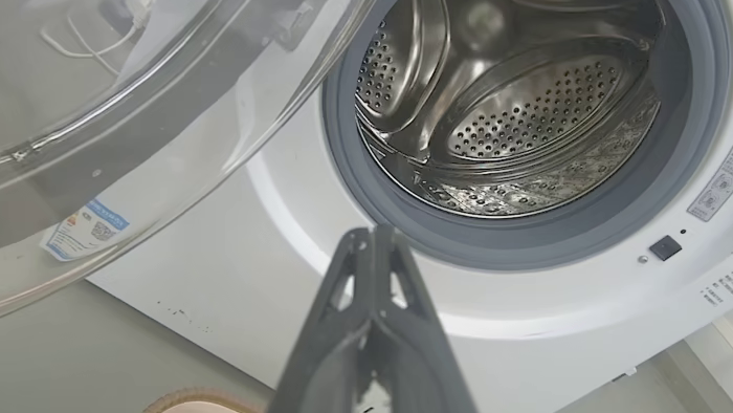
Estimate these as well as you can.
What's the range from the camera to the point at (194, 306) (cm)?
60.3 cm.
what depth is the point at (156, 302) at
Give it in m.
0.608 m.
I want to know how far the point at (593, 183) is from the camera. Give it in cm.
51.5 cm.
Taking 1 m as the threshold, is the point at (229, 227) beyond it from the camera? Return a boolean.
False
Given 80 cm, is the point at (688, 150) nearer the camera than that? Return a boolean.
True
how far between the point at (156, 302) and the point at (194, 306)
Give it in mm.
46 mm.
